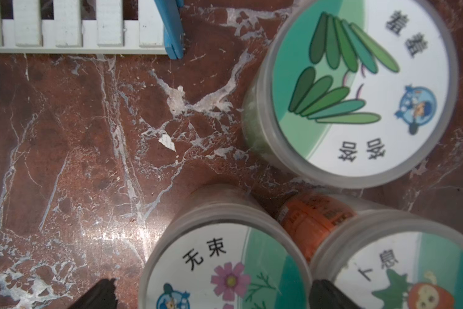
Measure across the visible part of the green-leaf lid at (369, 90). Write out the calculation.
True size: about 8.4 cm
Edge pixels: (272, 43), (446, 129)
Size in pixels = sqrt((446 - 272)^2 + (129 - 43)^2) = 194 px
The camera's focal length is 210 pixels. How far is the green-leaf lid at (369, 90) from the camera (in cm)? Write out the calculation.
Distance from the camera = focal length * true size / size in pixels = 210 * 8.4 / 194 = 9.1 cm
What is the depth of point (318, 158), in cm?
9.3
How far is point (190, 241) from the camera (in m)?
0.096
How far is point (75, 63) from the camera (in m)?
0.175
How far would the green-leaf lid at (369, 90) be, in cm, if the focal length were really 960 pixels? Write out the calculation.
Distance from the camera = focal length * true size / size in pixels = 960 * 8.4 / 194 = 41.6 cm
